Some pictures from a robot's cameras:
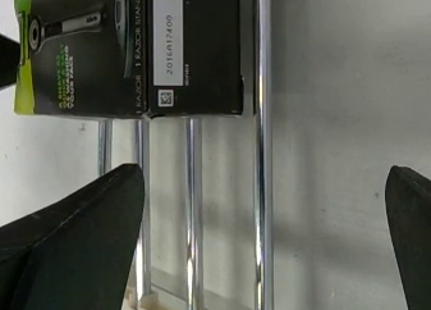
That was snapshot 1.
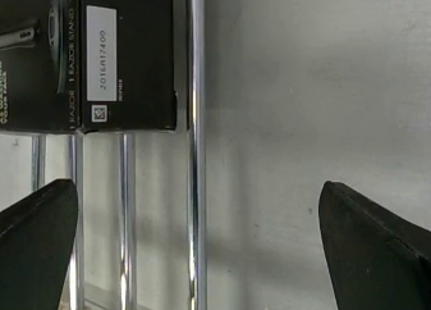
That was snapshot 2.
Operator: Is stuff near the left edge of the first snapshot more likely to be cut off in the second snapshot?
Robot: yes
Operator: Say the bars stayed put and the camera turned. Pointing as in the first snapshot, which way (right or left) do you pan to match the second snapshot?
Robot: right
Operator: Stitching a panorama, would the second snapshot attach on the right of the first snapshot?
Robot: yes
